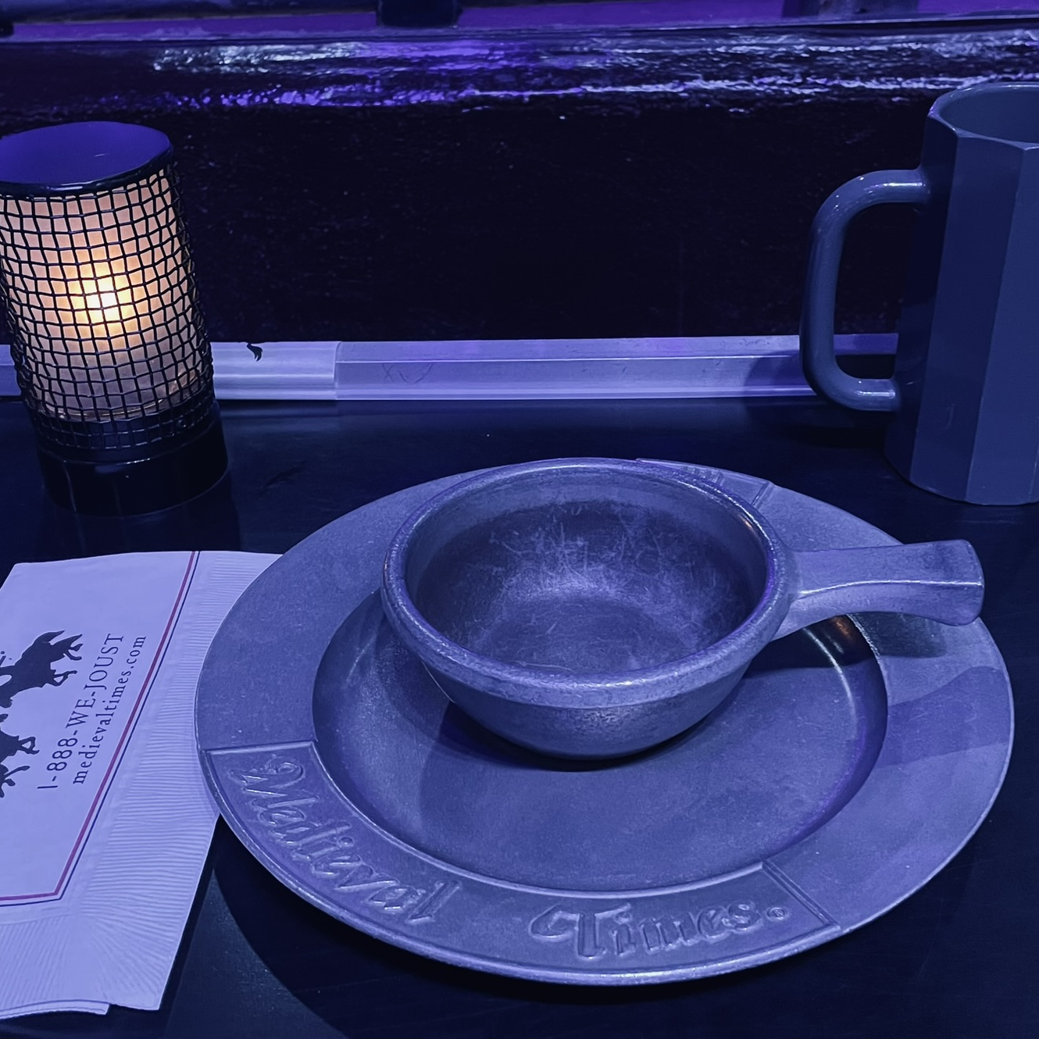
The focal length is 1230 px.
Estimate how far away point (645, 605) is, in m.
0.52
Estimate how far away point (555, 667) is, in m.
0.47
